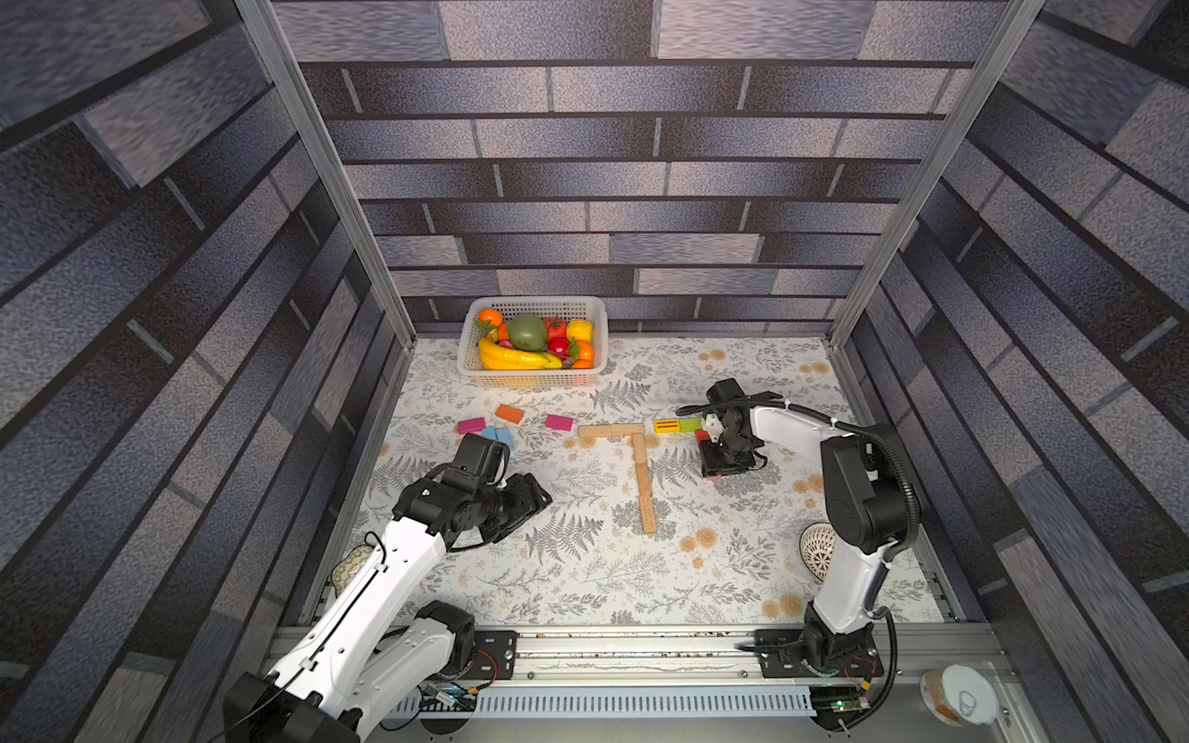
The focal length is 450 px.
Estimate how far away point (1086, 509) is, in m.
0.63
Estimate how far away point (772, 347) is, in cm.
121.1
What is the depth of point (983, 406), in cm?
79.0
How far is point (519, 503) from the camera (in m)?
0.69
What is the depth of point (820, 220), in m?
1.02
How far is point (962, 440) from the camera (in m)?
0.84
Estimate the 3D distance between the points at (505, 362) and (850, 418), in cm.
83.0
